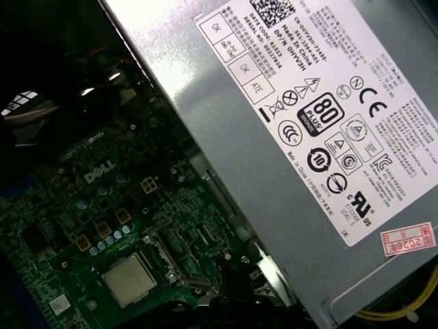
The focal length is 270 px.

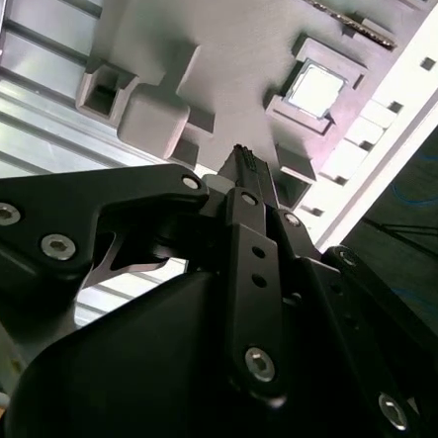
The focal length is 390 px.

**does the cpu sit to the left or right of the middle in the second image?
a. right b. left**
a

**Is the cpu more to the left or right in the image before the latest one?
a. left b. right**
a

